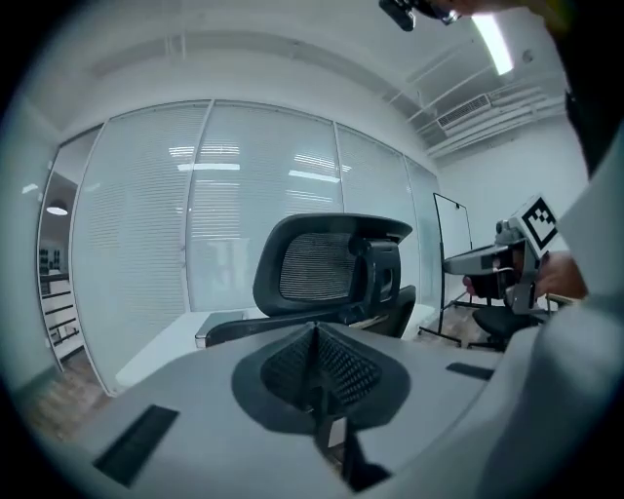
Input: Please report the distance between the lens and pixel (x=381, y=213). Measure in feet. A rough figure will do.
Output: 4 feet.
